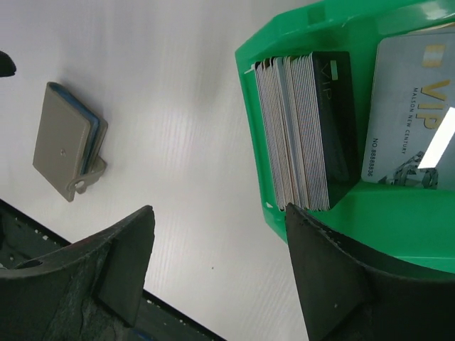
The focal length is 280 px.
Say someone nudges the bright green tray seen at <398, 227> straight toward the middle of the picture. Would it slide left or right?
A) right
B) left
B
Drag the bright green tray seen at <398, 227> horizontally toward the nearest side edge of the frame. Which of its sides is at the back, right or left?
A) left
B) right
A
